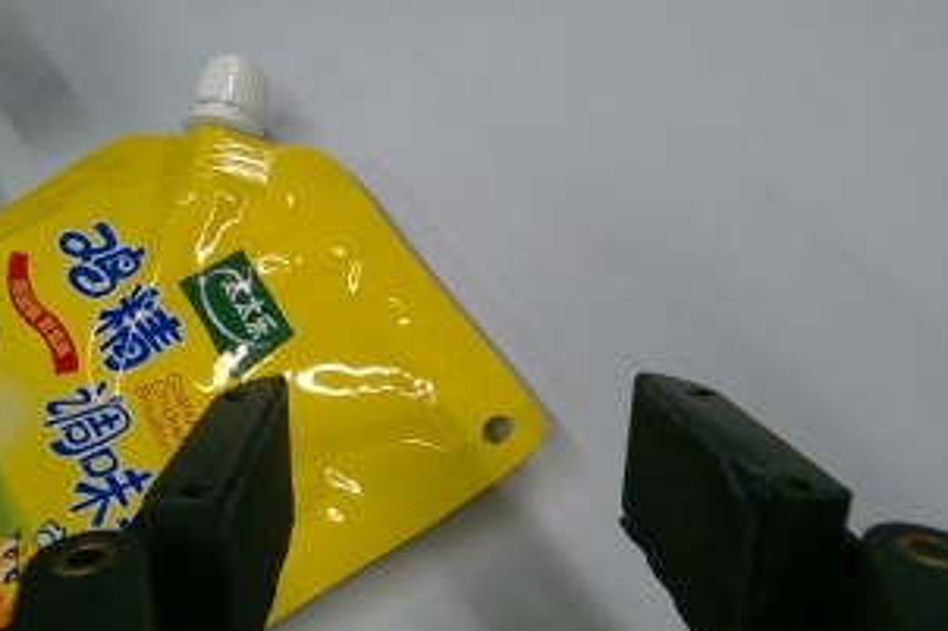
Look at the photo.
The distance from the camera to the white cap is 185 millimetres.
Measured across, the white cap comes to 18 millimetres.
